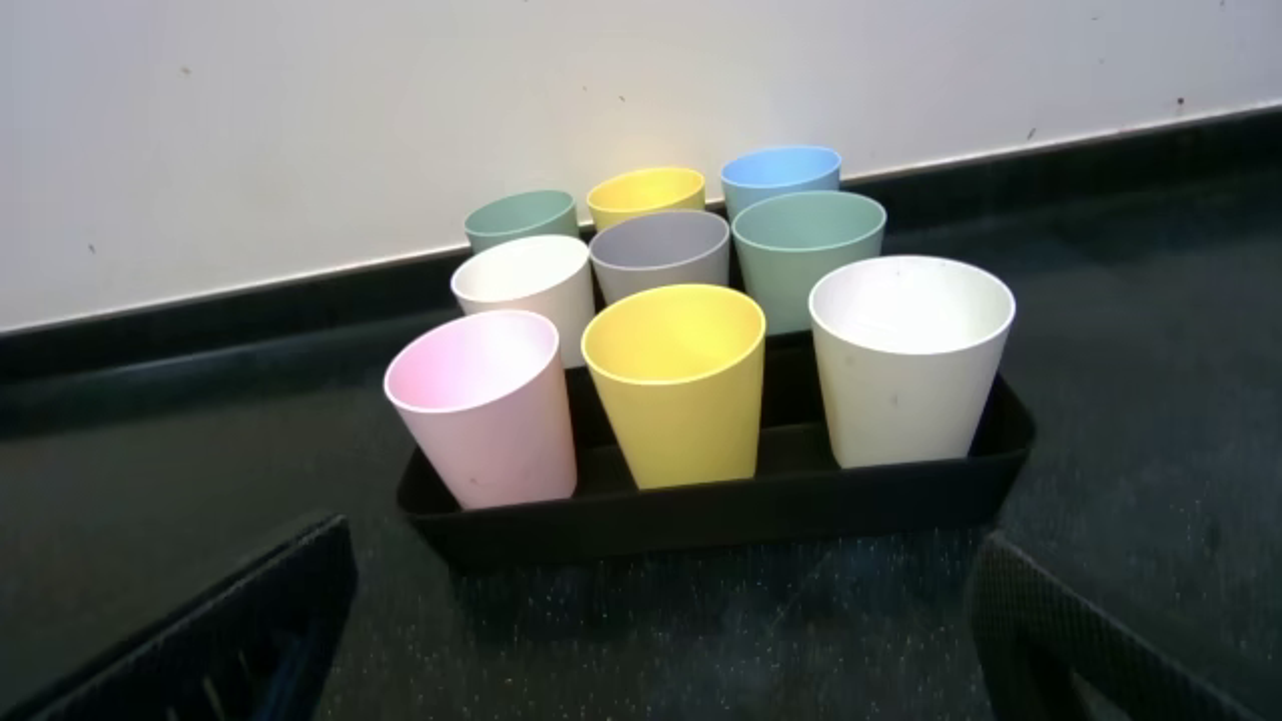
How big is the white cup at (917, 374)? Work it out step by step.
Actual span ≈ 8.8 cm
Edge pixels: (907, 255), (925, 460)
Apparent span = sqrt((925 - 907)^2 + (460 - 255)^2) = 206 px
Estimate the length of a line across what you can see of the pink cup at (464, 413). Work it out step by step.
Actual span ≈ 6.8 cm
Edge pixels: (404, 422), (567, 398)
Apparent span = sqrt((567 - 404)^2 + (422 - 398)^2) = 165 px
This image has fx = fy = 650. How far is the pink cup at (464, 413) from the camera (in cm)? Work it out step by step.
Depth = focal length * actual span / apparent span = 650 * 6.8 / 165 = 26.8 cm
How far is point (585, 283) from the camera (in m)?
0.335
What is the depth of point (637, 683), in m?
0.232
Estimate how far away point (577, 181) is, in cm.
46.0
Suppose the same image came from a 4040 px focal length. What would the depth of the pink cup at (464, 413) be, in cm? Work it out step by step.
Depth = focal length * actual span / apparent span = 4040 * 6.8 / 165 = 166.5 cm
